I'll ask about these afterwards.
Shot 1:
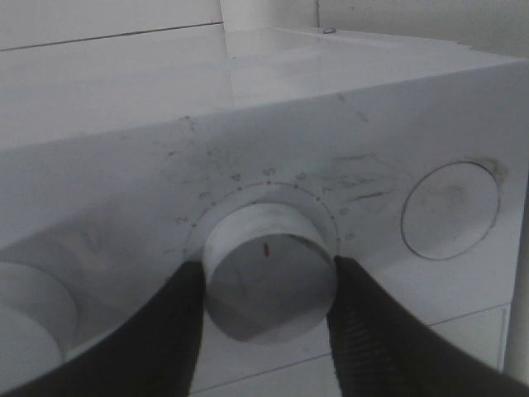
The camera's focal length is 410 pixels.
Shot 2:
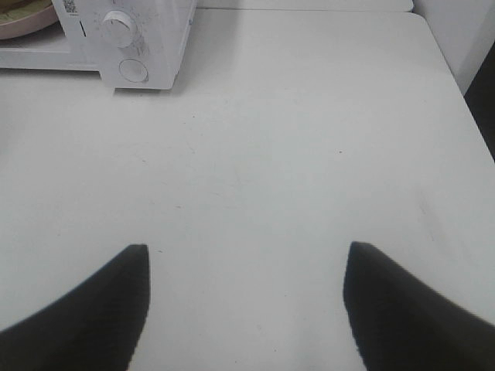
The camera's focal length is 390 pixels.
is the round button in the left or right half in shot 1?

Right.

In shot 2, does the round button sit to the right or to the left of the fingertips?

Left.

